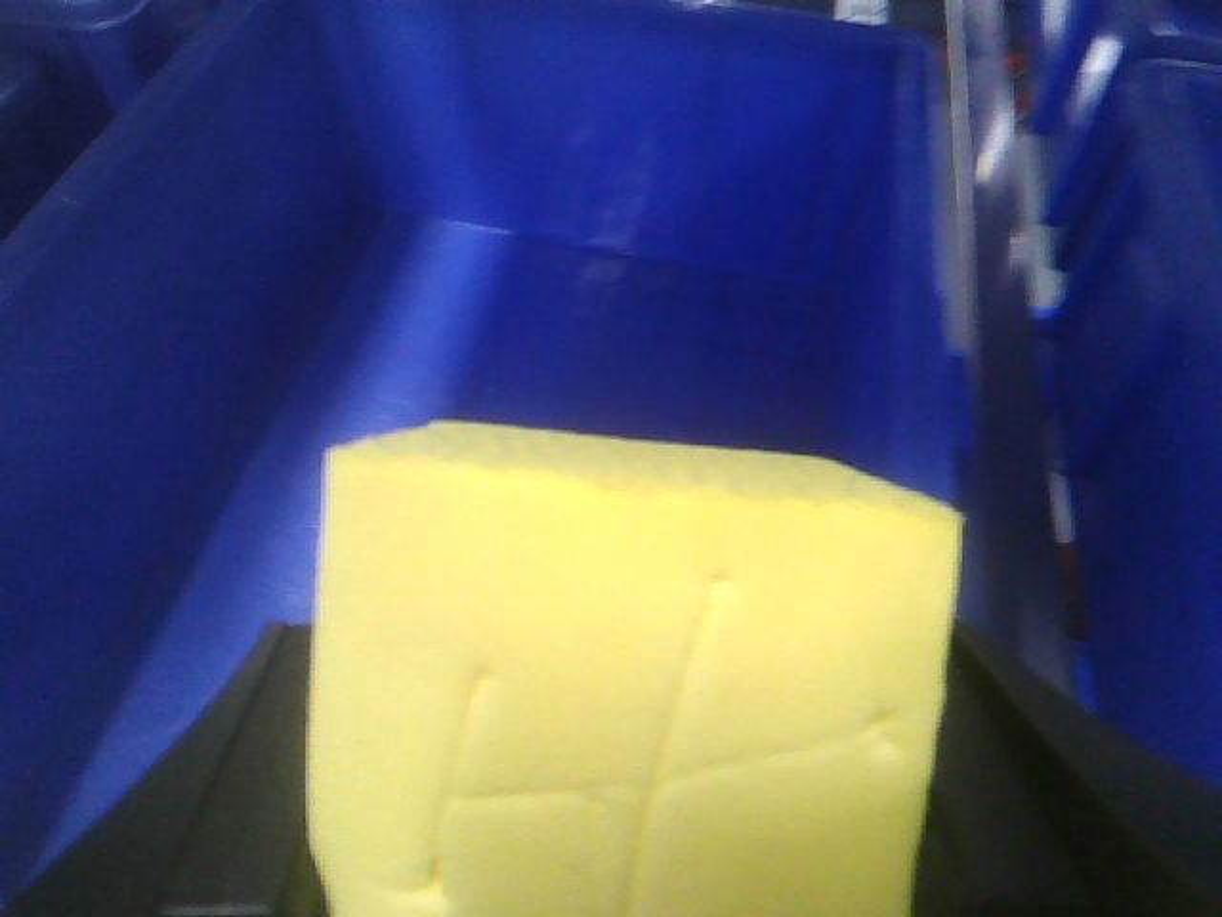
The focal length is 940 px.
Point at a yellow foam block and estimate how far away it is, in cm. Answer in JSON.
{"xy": [631, 677], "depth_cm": 8.1}
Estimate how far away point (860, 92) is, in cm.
49.8
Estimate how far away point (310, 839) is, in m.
0.082
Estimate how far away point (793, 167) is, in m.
0.541
